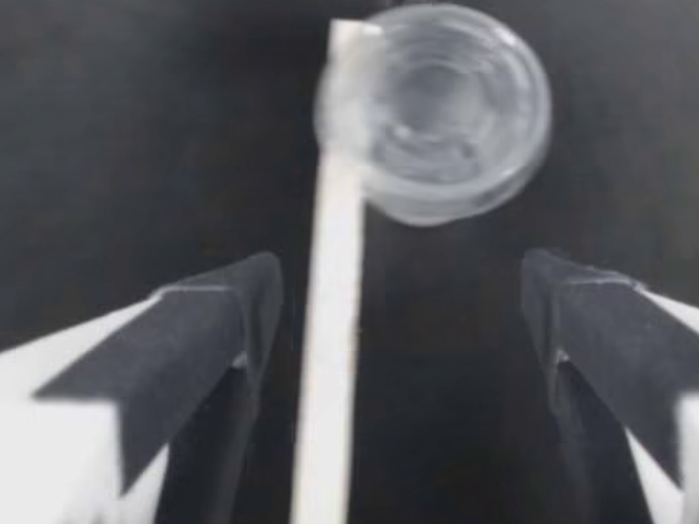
**Is the stick located at [331, 322] at less than 4.9 in from the camera? Reply YES or NO.**
NO

**Has the cup located at [436, 114] got more than 4 in of space between it and the camera? Reply YES or NO.**
YES

**Distance of the spot at pixel [91, 264] from camera < 5 in? Reply YES or NO.**
NO

**how far away is the spot at pixel [273, 440] from the camera in this shot
In inches, please. Reply in plain English.**
The spot at pixel [273, 440] lies at roughly 8 in from the camera.

**am i right that the spot at pixel [374, 491] is further from camera than the spot at pixel [594, 64]
Reply YES or NO.**
NO

**From the camera, how far is the spot at pixel [446, 352] in inches? Reply in plain English.**
The spot at pixel [446, 352] appears at a camera distance of 8 in.

**Estimate how far from the lens the spot at pixel [137, 46] is. In inches, please. Reply in plain English.**
In camera coordinates, the spot at pixel [137, 46] has a depth of 9 in.

